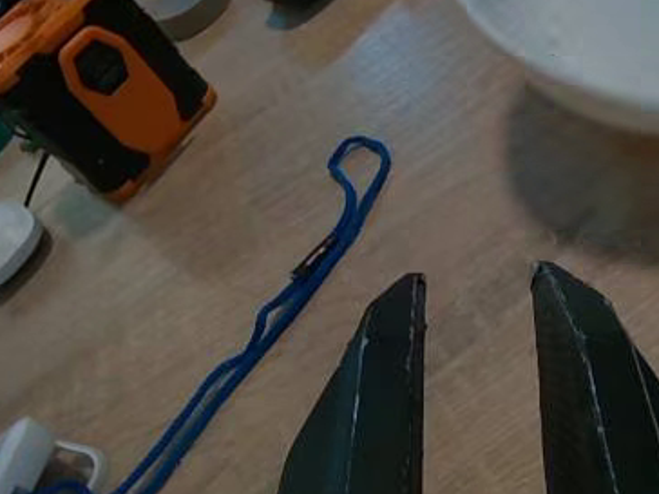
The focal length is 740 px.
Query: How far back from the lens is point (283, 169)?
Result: 33.6 cm
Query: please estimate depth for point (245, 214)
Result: 33.1 cm
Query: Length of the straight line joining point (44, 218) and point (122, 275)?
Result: 9.4 cm
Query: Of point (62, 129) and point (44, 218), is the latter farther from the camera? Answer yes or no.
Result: Yes
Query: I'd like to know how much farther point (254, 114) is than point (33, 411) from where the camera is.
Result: 5.5 cm
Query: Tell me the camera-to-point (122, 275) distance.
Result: 35.0 cm
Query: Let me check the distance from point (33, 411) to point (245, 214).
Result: 11.6 cm
